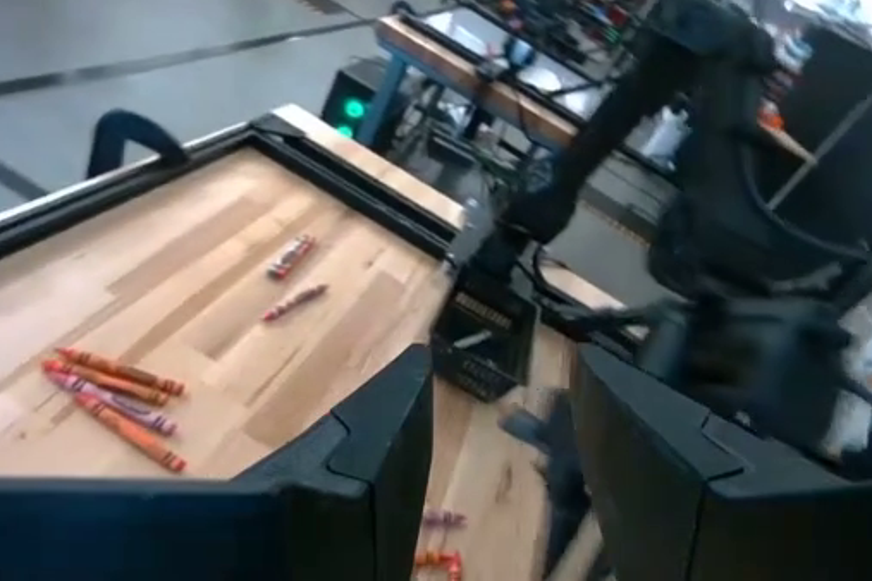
Facing the same way as the lens, would the orange crayon seen at <141, 392> be off to your right or left?
left
If something struck the orange crayon seen at <141, 392> on its right as seen in the photo, would the orange crayon seen at <141, 392> move toward the edge or the middle of the frame?
the edge
